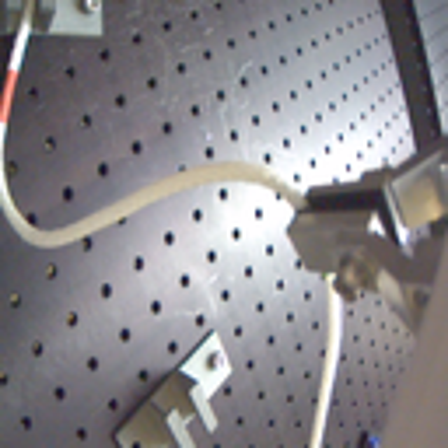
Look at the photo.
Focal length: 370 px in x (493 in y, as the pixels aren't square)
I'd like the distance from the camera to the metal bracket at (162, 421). About 217 millimetres.
